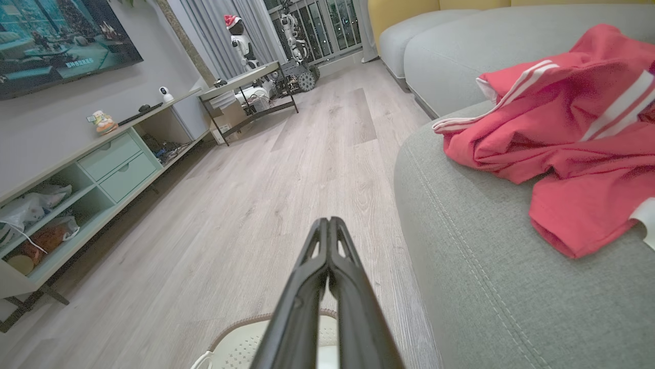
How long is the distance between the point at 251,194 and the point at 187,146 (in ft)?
3.62

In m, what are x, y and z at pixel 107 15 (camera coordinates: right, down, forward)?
(-1.730, -1.337, 1.935)

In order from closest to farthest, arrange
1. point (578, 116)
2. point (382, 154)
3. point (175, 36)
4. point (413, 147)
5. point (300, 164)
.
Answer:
1. point (578, 116)
2. point (413, 147)
3. point (382, 154)
4. point (300, 164)
5. point (175, 36)

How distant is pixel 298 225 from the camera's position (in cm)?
95.5

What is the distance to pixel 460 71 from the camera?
74.8 cm

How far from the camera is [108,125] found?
1.70 metres

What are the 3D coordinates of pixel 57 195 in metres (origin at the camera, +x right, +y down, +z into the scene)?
(-1.408, 0.054, 1.290)

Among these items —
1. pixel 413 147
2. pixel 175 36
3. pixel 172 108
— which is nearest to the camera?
pixel 413 147

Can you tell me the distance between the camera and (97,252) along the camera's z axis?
143.3cm

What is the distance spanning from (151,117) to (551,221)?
8.273 ft

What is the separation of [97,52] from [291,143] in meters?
1.60

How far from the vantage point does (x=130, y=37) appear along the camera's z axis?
2.17 metres

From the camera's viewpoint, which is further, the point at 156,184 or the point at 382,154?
the point at 156,184

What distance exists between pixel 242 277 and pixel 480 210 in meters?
0.77

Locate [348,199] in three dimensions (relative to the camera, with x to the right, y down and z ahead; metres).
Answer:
(0.083, 0.057, 0.973)

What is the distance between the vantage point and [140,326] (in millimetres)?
820

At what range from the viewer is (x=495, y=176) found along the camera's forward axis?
0.947ft

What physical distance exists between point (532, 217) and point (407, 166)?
226 mm

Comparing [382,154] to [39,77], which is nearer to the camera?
[382,154]

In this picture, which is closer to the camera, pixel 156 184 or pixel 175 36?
pixel 156 184

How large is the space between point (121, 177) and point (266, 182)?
936 millimetres

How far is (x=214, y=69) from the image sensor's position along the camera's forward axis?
10.263ft

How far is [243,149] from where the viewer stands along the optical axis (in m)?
2.01
